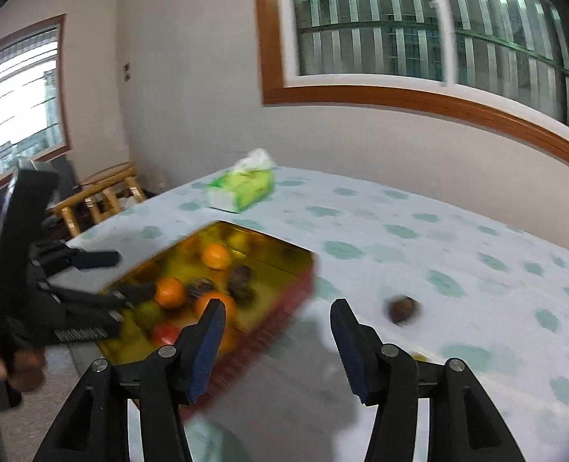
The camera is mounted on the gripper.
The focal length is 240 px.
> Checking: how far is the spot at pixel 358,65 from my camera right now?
0.843 m
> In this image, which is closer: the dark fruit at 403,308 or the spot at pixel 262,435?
The spot at pixel 262,435
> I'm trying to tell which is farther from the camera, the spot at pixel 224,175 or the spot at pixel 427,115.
The spot at pixel 427,115
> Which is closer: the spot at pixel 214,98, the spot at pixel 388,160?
The spot at pixel 388,160
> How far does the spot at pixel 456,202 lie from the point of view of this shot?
0.644 m
